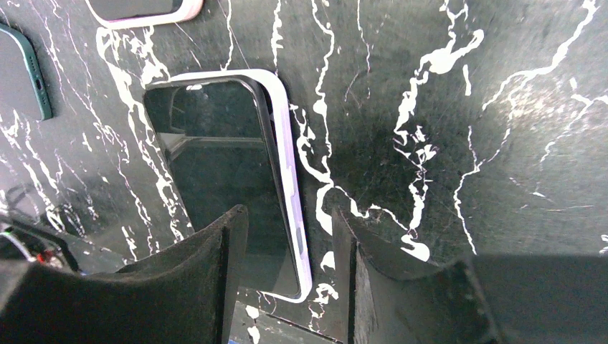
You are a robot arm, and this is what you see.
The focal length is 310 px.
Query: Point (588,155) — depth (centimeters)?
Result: Roughly 11.3 cm from the viewpoint.
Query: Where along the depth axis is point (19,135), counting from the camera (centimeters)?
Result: Point (19,135) sits about 29.9 cm away.
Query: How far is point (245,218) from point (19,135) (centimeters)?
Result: 30.2 cm or so.
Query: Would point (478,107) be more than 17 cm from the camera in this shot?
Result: No
